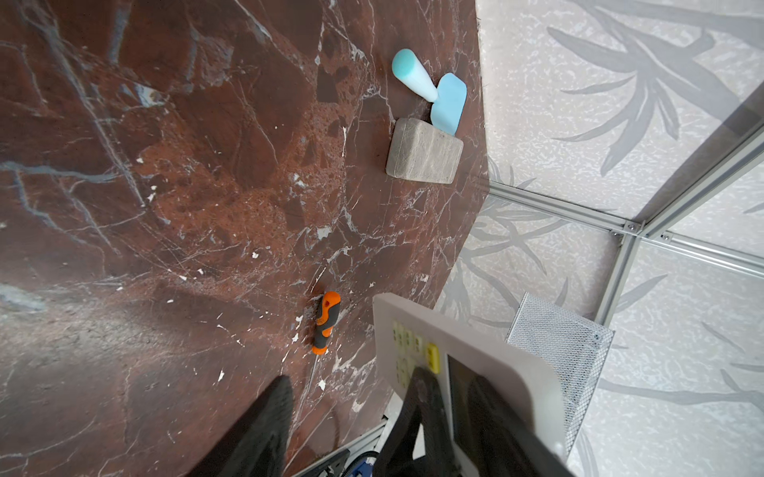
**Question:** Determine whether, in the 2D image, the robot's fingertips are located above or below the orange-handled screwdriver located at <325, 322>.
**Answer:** Below

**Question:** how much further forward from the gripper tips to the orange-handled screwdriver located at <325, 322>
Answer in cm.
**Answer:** Approx. 18.1 centimetres

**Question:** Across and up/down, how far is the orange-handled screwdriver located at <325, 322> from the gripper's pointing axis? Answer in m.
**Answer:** 0.062 metres left / 0.139 metres down

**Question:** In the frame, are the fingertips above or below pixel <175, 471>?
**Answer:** Above

